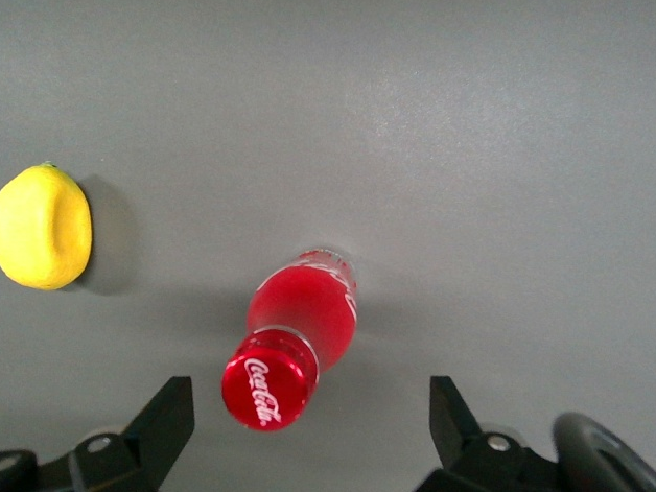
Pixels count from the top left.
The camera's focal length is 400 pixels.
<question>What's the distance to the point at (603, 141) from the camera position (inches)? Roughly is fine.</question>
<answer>roughly 11in</answer>
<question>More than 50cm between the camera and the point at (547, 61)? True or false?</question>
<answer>false</answer>
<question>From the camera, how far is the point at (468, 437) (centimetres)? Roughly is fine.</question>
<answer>roughly 10cm</answer>
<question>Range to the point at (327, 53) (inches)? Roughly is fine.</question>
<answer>roughly 11in</answer>
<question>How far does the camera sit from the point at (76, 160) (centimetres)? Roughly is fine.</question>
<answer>roughly 29cm</answer>
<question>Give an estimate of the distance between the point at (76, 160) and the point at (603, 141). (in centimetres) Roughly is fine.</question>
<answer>roughly 37cm</answer>
